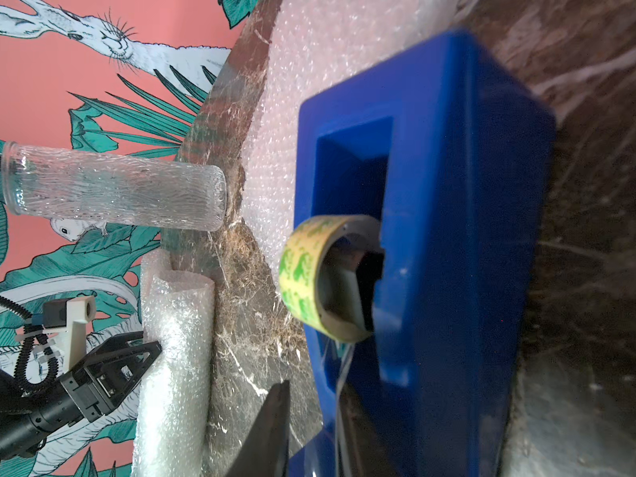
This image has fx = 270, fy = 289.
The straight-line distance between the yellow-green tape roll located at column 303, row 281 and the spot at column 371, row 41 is 12 cm.
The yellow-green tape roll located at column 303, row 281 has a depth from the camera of 7 cm.
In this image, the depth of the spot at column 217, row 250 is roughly 37 cm.
